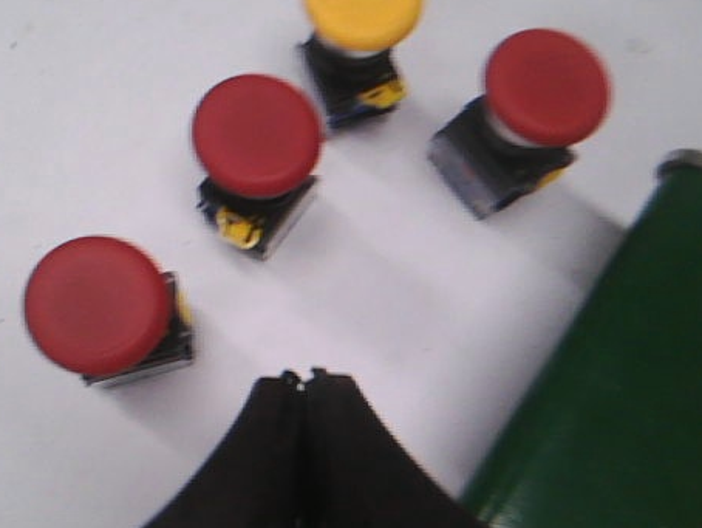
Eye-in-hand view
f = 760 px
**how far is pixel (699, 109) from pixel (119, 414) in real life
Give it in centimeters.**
25.8 cm

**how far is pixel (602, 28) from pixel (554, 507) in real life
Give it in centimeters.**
20.8 cm

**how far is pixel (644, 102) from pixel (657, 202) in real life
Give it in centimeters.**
9.7 cm

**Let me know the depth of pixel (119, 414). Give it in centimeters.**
26.6 cm

